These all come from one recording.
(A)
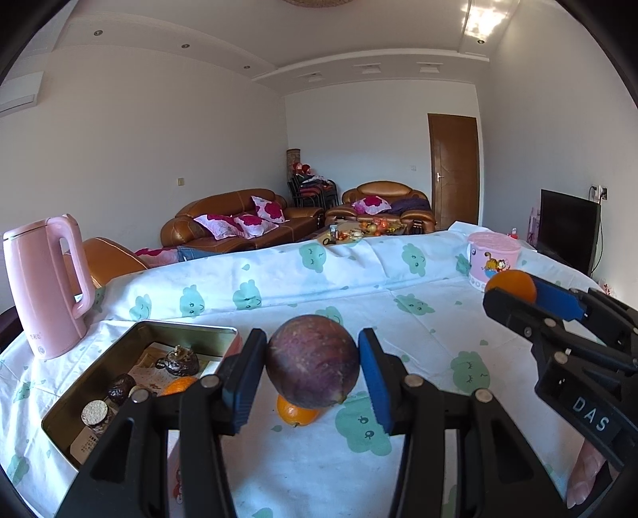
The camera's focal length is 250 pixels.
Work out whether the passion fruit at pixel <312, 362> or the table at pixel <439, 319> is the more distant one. The table.
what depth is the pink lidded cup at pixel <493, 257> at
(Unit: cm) 30.4 centimetres.
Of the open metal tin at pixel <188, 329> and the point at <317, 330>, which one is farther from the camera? The open metal tin at pixel <188, 329>.
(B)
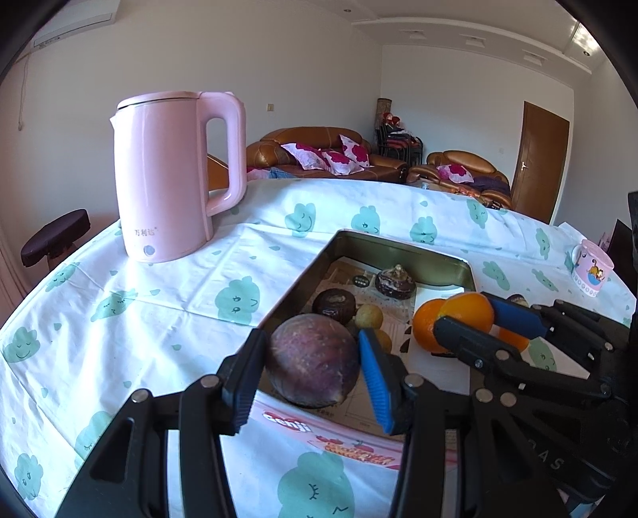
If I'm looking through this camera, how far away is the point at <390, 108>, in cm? 347.9 centimetres.
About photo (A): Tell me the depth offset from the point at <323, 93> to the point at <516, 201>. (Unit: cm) -135.9 centimetres.
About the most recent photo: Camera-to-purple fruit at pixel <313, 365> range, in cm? 9.6 centimetres.
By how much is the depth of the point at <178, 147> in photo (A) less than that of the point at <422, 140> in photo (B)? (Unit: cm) 124.5 centimetres.
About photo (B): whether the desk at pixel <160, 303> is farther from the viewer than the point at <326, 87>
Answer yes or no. No.
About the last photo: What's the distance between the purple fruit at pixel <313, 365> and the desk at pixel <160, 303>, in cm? 19.3 centimetres.
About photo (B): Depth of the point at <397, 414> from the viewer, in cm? 6.5 centimetres.
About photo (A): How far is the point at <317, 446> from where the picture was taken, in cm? 14.9 centimetres.
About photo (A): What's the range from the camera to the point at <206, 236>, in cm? 215.8 centimetres.
